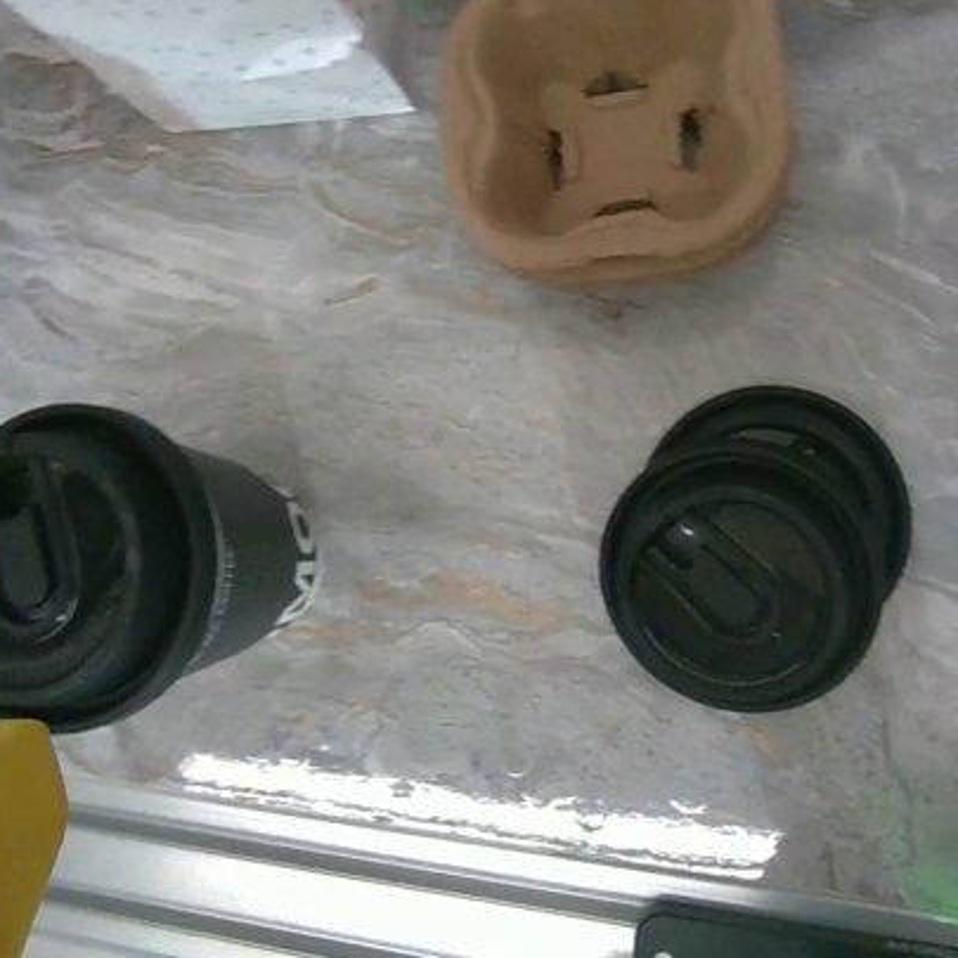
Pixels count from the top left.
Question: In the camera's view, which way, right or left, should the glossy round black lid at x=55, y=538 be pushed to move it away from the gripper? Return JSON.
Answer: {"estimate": "left"}

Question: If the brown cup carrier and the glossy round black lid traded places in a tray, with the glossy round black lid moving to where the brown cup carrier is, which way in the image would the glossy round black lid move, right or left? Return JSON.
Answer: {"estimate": "right"}

